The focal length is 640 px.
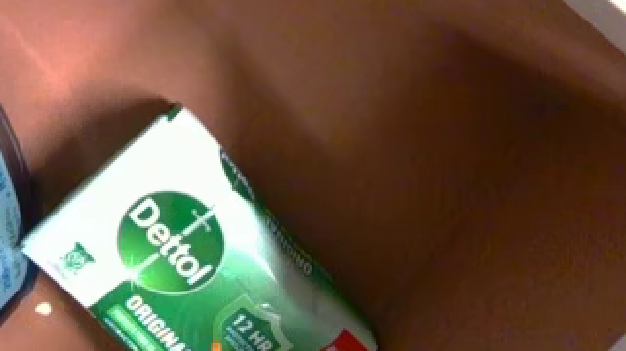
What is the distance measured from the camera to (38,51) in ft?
0.56

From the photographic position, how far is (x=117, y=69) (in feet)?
0.57

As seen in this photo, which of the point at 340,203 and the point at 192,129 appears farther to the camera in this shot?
the point at 340,203

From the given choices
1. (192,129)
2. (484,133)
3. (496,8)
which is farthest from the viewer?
(484,133)

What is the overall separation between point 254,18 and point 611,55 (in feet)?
0.31

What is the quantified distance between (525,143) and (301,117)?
62 millimetres

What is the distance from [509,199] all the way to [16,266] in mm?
134

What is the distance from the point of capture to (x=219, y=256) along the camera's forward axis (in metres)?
0.16

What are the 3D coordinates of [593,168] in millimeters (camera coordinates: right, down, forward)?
(62, -1, 153)

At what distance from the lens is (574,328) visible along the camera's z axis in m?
0.12

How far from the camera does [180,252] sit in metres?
0.16

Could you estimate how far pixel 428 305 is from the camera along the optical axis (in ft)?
0.59

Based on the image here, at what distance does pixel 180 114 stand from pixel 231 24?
32 millimetres

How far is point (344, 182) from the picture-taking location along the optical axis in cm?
18.7

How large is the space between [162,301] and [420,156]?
0.08 meters

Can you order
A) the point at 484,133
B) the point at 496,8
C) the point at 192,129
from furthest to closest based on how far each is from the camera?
the point at 484,133 > the point at 192,129 > the point at 496,8

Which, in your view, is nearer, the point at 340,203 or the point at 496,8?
the point at 496,8

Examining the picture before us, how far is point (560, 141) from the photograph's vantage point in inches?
6.85

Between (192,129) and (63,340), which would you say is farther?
(63,340)

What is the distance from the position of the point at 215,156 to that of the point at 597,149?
89mm

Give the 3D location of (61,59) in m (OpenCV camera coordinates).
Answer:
(-0.070, -0.032, 0.171)

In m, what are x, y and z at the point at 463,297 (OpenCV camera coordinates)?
(0.038, 0.031, 0.166)

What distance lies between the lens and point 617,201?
137 millimetres
